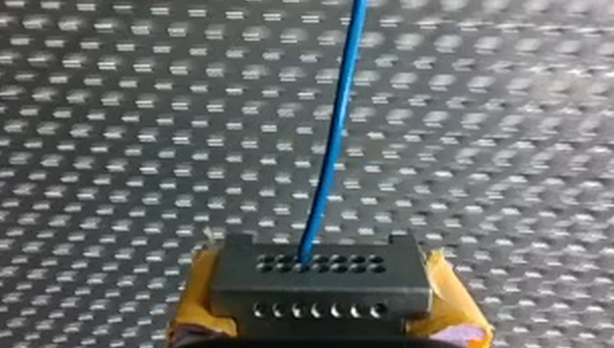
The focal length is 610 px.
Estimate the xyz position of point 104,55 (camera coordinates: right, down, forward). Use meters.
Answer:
(-0.110, -0.064, 0.334)

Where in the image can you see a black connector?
(322, 286)

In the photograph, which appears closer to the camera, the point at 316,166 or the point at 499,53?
the point at 499,53

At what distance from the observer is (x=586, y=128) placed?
0.321m

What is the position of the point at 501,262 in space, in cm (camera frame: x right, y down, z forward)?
(11.5, 5.2, 35.7)

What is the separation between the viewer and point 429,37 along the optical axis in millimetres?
312

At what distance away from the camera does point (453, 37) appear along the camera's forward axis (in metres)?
0.311

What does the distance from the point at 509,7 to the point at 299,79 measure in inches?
4.39

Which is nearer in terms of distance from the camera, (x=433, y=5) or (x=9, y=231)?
(x=433, y=5)

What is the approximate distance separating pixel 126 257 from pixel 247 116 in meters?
0.126

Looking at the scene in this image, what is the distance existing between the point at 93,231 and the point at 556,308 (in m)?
0.287

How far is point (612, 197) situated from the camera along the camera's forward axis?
33.7 cm

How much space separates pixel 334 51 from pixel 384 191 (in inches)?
3.33

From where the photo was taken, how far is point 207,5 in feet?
1.041

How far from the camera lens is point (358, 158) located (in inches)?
13.43

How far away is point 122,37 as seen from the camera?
32.9 cm

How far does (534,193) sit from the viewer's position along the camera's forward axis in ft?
1.111
